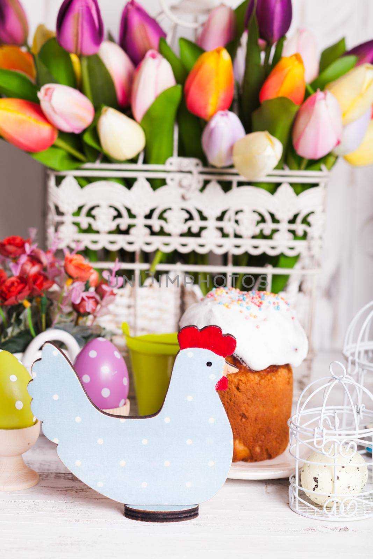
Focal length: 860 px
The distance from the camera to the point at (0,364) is 64.8 cm.
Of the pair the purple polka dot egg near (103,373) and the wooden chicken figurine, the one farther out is the purple polka dot egg.
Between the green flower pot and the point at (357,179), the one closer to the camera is the green flower pot.
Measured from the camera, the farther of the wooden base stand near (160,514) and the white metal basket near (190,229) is the white metal basket.
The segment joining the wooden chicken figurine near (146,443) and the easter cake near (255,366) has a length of 12.7 cm.
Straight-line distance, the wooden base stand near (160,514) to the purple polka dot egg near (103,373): 13.5 cm.
